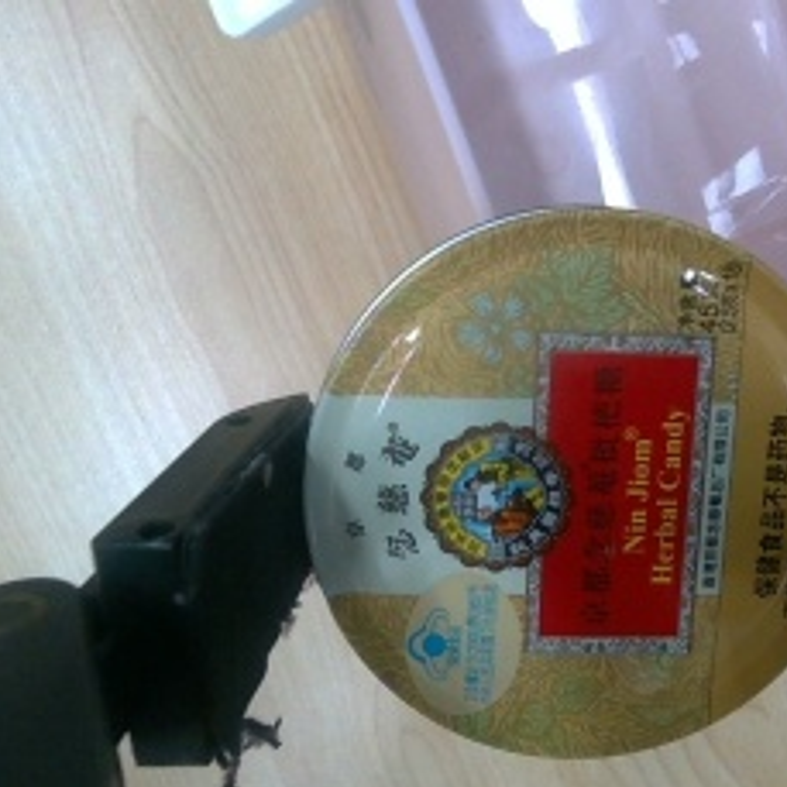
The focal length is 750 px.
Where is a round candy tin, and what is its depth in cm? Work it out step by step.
Pixel: (589, 482)
Edge pixels: (584, 211), (584, 754)
Span in pixels = 754 − 211 = 543 px
Actual span ≈ 6.2 cm
Distance from the camera = focal length × actual span / span in pixels = 750 × 6.2 / 543 = 8.6 cm
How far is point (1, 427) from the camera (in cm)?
23.7
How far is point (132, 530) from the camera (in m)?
0.07
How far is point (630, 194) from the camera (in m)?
0.26
